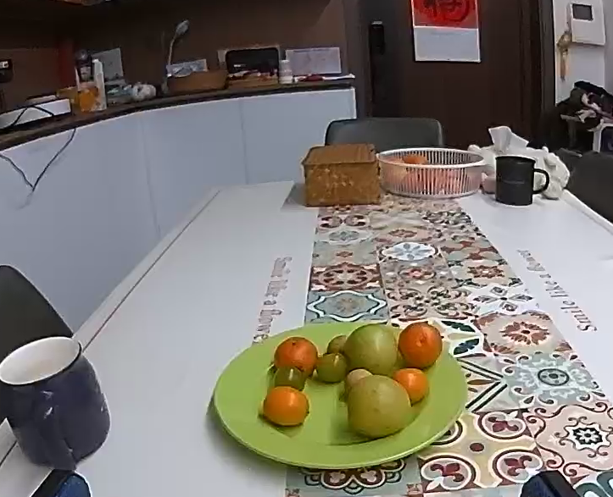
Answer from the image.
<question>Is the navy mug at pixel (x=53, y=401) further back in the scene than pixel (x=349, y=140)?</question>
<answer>no</answer>
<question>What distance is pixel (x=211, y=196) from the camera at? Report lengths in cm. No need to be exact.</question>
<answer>Roughly 130 cm from the viewpoint.</answer>
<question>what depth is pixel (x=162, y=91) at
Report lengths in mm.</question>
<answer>It's roughly 2329 mm from the lens.</answer>
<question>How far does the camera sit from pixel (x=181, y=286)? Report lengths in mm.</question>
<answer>Pixel (x=181, y=286) sits about 746 mm away.</answer>
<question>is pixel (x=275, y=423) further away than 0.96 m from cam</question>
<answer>no</answer>
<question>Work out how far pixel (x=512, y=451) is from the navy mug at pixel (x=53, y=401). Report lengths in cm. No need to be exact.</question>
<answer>Looks like 37 cm.</answer>
